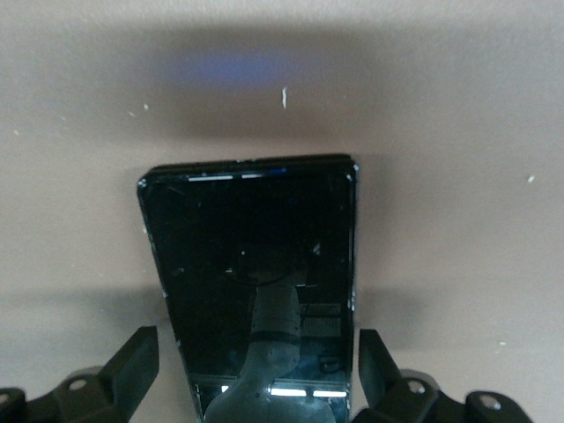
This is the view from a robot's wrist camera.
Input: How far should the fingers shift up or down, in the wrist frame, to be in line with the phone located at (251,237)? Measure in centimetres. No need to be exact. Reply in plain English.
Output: Looks like 6 centimeters up.
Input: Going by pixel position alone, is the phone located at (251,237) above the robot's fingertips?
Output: Yes.
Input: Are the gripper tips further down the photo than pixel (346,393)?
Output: No.
